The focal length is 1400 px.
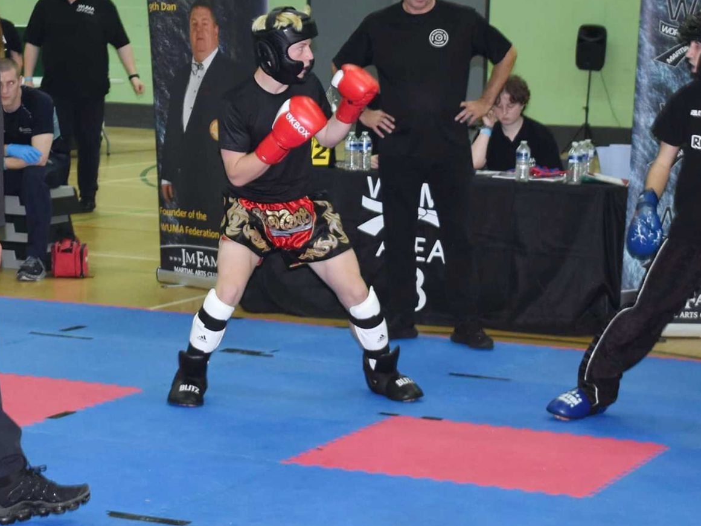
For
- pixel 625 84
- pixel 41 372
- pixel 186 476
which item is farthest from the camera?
pixel 625 84

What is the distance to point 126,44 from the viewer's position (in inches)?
464

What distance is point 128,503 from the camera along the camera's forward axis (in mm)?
4642

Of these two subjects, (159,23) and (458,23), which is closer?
(458,23)

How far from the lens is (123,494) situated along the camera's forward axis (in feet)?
15.6

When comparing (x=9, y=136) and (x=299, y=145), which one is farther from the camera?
(x=9, y=136)

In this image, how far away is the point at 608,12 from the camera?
57.5 ft

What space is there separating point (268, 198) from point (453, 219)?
5.27 feet

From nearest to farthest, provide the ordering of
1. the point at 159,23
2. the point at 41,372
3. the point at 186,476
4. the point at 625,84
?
1. the point at 186,476
2. the point at 41,372
3. the point at 159,23
4. the point at 625,84

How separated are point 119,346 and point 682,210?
2984 mm

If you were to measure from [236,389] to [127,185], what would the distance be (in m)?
7.96

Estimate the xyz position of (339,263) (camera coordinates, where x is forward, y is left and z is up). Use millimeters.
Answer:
(5850, 45, 0)

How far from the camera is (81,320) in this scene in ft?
25.2

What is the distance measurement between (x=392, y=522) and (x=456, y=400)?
1678 mm

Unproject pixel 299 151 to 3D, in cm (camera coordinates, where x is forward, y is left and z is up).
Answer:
(576, 21, 46)

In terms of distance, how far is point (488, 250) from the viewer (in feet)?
25.0

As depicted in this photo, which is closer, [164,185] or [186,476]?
[186,476]

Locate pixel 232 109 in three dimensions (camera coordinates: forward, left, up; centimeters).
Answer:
(569, 48, 62)

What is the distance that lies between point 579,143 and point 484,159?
56 centimetres

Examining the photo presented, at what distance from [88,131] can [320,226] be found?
6.26 metres

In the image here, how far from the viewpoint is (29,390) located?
6.15m

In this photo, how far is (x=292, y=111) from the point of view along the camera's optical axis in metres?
5.37

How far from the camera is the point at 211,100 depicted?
8.03 m
